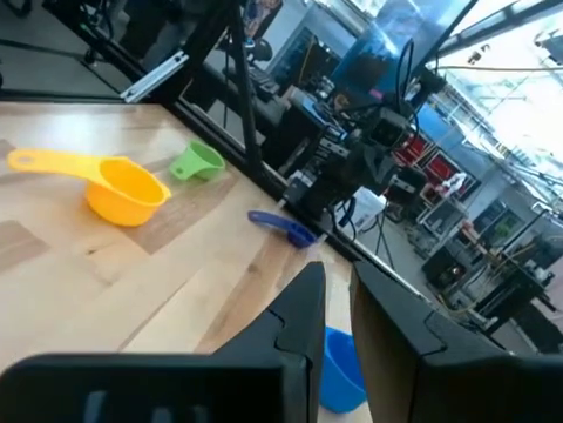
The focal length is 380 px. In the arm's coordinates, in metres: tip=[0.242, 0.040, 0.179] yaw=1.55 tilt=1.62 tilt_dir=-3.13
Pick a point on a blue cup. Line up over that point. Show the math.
Blue cup: at (343, 388)
Where the gripper would land: below the image
Offset right in the image: about 0.158 m
Offset up in the image: about 0.204 m
Image right, in the arm's axes = (cos(yaw), sin(yaw)) = (cos(1.55), sin(1.55)) = (0.021, 1.000)
Image up, in the arm's axes = (-sin(yaw), cos(yaw)) = (-1.000, 0.021)
Move = offset right * image right + offset up * image up = 0.158 * (0.021, 1.000) + 0.204 * (-1.000, 0.021) = (-0.201, 0.162) m
Target = tip + move = (0.242, 0.040) + (-0.201, 0.162) = (0.041, 0.202) m
Distance to move = sqrt((-0.201)^2 + 0.162^2) = 0.258 m
Already lined up (within 0.02 m)? 0.258 >= 0.02, so no
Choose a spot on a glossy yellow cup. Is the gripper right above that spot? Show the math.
Glossy yellow cup: at (122, 199)
Where the gripper would land: below the image
Offset right in the image: about -0.115 m
Offset up in the image: about 0.243 m
Image right, in the arm's axes = (cos(yaw), sin(yaw)) = (cos(1.55), sin(1.55)) = (0.021, 1.000)
Image up, in the arm's axes = (-sin(yaw), cos(yaw)) = (-1.000, 0.021)
Move = offset right * image right + offset up * image up = -0.115 * (0.021, 1.000) + 0.243 * (-1.000, 0.021) = (-0.245, -0.110) m
Target = tip + move = (0.242, 0.040) + (-0.245, -0.110) = (-0.003, -0.070) m
Distance to move = sqrt((-0.245)^2 + (-0.110)^2) = 0.269 m
Lined up (within 0.02 m)? 0.269 >= 0.02, so no
